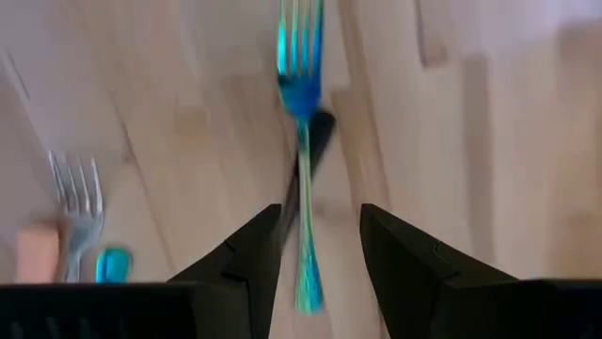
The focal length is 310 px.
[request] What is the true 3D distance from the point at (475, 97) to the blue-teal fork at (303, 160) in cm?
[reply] approximately 11.7 centimetres
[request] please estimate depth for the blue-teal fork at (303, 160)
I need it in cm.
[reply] approximately 19.2 centimetres
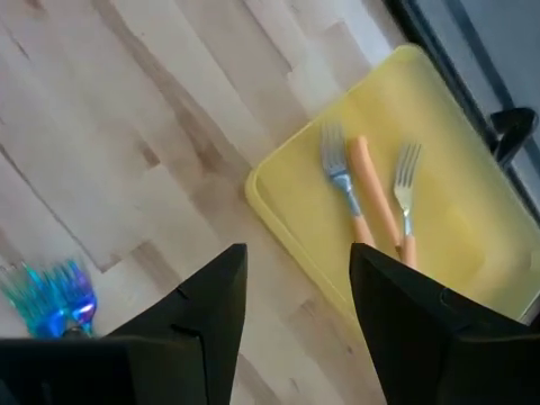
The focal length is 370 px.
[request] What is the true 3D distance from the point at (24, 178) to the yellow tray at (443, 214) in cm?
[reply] approximately 38.0 centimetres
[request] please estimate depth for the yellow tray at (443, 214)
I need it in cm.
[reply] approximately 37.9 centimetres
